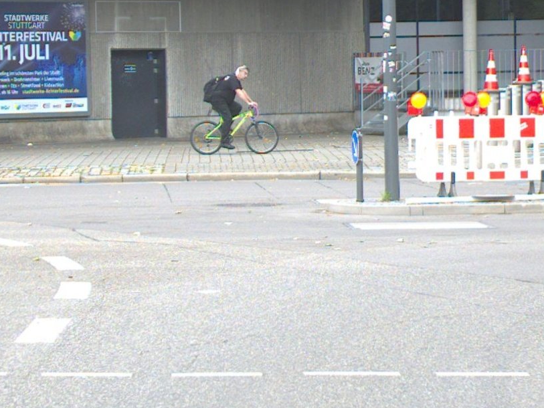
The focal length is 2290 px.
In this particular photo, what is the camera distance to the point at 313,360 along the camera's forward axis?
13.2m

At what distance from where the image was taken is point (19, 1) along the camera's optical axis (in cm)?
5195

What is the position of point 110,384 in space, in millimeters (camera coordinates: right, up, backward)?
(-845, -945, -12070)

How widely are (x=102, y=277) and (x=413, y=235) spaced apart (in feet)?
21.0

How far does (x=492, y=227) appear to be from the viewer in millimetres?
25853

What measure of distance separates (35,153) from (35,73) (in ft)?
17.4

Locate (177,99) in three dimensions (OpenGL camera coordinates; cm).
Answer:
(-227, 251, -5515)

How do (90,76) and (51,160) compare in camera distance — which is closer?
(51,160)

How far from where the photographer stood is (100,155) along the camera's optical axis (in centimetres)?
4678

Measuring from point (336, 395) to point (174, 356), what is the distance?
192 centimetres

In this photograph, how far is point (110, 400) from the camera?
11507 mm

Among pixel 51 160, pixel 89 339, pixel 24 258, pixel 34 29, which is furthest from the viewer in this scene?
pixel 34 29

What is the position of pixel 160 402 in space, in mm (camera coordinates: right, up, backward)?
(-557, -986, -11521)

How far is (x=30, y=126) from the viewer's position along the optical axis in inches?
2062

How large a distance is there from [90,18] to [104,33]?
485 millimetres

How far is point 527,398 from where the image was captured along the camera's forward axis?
11.7 metres

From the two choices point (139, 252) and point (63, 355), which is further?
point (139, 252)

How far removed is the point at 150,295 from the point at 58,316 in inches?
67.3

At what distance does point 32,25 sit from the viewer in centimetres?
5214

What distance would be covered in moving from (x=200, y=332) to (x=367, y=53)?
4353 cm

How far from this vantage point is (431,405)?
11495 millimetres

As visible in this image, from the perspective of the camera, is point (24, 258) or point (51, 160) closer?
point (24, 258)

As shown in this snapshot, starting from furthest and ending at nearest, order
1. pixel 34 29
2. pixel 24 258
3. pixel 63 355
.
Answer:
pixel 34 29 → pixel 24 258 → pixel 63 355
